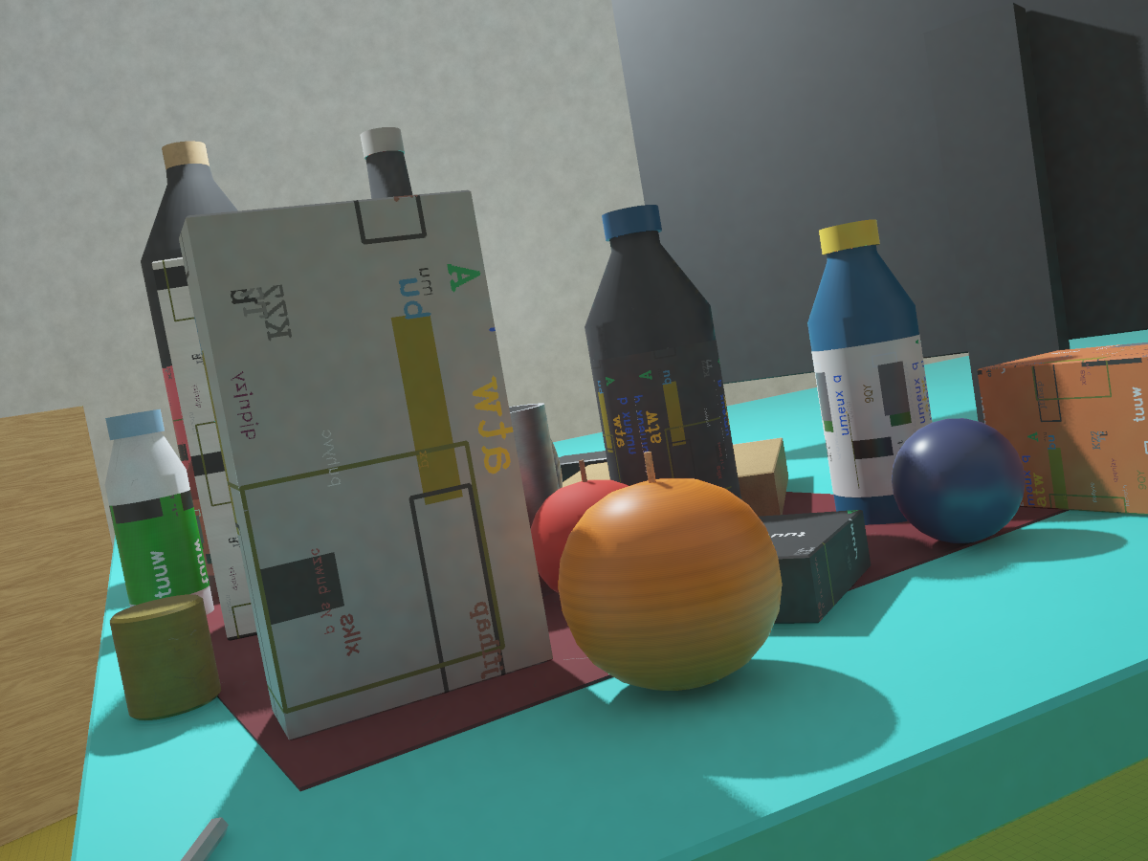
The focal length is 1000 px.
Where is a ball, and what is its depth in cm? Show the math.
Position in the image: (958, 480)
Edges: (958, 418), (958, 542)
Apparent size = 542 - 418 = 124 px
Actual size: about 5.5 cm
Depth = focal length * actual size / apparent size = 1000 * 5.5 / 124 = 44.4 cm
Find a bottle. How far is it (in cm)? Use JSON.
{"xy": [153, 513], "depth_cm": 56.9}
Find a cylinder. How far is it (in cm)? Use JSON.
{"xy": [165, 656], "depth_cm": 39.4}
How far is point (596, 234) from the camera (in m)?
3.788
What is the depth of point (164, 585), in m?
0.572
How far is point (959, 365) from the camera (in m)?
1.508
